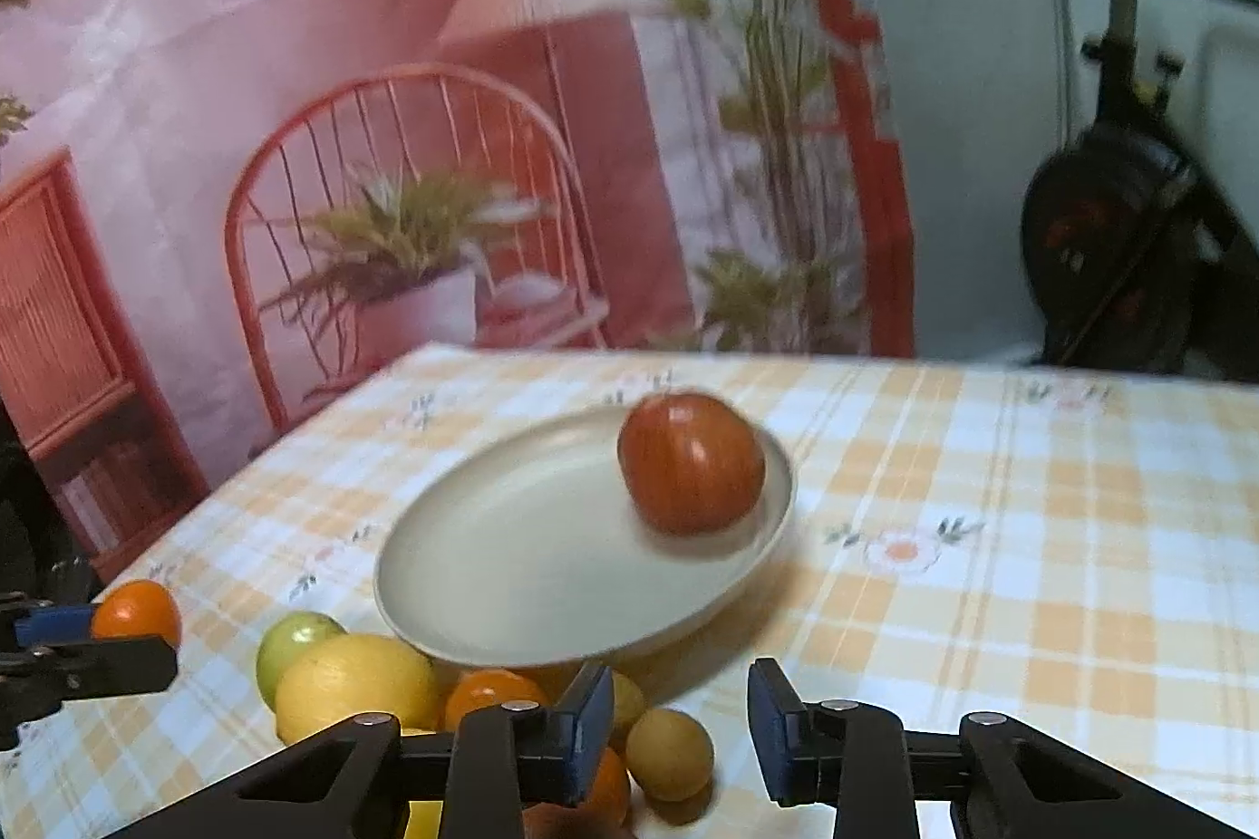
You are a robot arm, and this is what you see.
Operator: check: width of the apple < 44mm? Write 1 for yes and 0 for no.
Robot: 0
Operator: Which one is farther, camera-wise: the small yellow fruit or the plate?
Robot: The plate is further.
Operator: The orange or the apple, farther from camera?
Robot: The apple is further.
